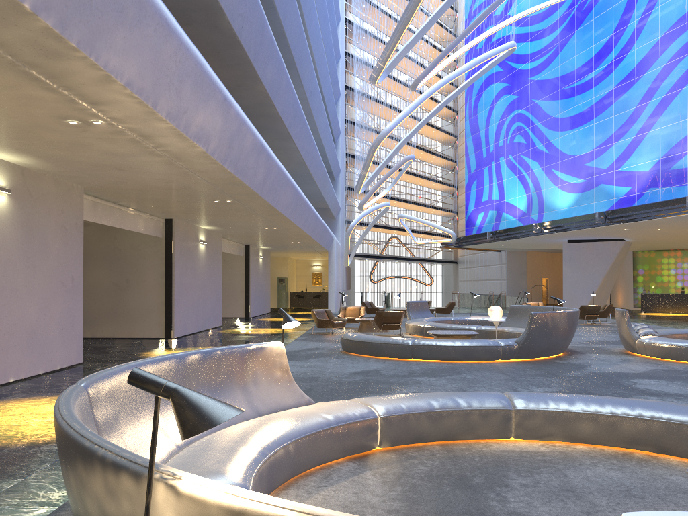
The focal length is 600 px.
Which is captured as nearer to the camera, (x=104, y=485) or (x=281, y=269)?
(x=104, y=485)

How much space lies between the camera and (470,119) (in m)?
41.6

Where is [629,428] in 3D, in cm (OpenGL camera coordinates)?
(255, -135, -533)

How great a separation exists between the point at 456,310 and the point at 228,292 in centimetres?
1540

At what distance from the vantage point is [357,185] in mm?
28768

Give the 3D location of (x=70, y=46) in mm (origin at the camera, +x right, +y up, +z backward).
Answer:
(-2220, 1879, -4829)

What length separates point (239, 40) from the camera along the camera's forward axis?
10.9 meters

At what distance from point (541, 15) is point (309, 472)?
114 feet

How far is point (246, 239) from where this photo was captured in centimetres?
2500

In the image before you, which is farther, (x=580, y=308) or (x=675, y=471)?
(x=580, y=308)

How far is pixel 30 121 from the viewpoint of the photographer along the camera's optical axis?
7.01 meters

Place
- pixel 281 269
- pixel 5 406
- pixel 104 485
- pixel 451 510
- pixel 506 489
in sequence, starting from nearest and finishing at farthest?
pixel 104 485 < pixel 451 510 < pixel 506 489 < pixel 5 406 < pixel 281 269

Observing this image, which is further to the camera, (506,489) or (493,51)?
(493,51)

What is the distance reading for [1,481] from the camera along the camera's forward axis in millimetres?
4631

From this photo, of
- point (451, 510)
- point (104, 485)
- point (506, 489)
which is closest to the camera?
point (104, 485)

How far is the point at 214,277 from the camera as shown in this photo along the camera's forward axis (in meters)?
21.4

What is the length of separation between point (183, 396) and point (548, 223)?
30.3 meters

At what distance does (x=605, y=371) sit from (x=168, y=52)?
8638mm

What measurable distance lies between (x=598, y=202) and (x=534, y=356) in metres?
19.3

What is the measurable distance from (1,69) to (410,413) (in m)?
4.82

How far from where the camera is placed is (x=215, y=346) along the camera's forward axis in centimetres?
1493

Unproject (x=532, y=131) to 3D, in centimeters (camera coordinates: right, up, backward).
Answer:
(1078, 840, -3405)

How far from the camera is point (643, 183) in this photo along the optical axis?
25.7 meters
